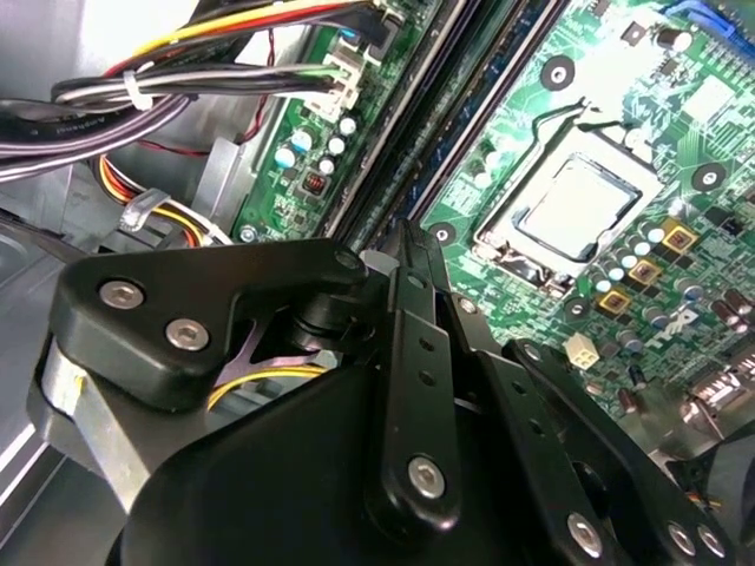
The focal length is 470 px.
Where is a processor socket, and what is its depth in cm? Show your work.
Pixel: (578, 189)
Edges: (499, 264), (624, 129)
Apparent size = √((624 - 499)² + (264 - 129)²) = 184 px
True size ≈ 7.1 cm
Distance from the camera = focal length · true size / apparent size = 470 · 7.1 / 184 = 18.1 cm
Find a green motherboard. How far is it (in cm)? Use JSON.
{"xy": [593, 217], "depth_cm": 18.8}
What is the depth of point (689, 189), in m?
0.184
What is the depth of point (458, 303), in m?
0.131
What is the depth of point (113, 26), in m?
0.183
